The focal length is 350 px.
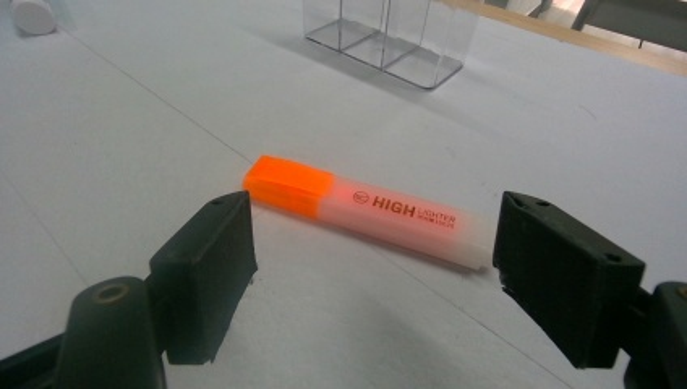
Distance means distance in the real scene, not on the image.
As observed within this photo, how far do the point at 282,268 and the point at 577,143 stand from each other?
0.200m

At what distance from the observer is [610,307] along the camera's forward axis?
0.067 m

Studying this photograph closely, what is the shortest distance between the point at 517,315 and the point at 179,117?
0.702 feet

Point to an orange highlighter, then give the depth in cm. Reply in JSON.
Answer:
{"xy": [368, 213], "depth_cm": 15.7}

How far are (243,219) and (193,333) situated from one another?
3.1 centimetres

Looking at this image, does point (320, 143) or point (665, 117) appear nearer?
point (320, 143)

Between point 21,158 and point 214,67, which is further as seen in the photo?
point 214,67

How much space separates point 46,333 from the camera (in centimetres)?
12.9

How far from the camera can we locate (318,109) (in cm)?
23.3

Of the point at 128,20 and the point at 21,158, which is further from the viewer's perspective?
the point at 128,20

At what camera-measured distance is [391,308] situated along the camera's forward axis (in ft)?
0.466

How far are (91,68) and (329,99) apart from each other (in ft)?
0.578

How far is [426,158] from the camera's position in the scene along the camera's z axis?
206mm

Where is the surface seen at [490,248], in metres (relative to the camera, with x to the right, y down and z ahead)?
(0.062, 0.023, 0.147)

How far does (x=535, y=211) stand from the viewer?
8.5 cm

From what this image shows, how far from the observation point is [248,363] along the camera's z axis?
0.125 m

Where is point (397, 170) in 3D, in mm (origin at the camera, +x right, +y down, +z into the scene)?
(31, -13, 197)

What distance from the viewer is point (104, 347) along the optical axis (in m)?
0.051
